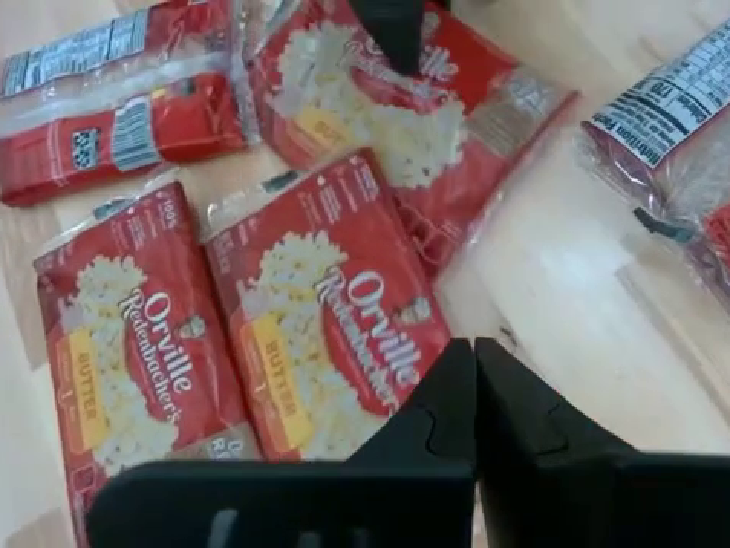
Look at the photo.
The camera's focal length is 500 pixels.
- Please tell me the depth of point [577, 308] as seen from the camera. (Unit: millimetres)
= 203
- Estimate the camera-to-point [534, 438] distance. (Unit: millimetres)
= 62
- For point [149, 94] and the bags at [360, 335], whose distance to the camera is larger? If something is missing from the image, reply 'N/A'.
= point [149, 94]
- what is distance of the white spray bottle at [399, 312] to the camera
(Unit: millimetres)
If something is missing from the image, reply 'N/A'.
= N/A
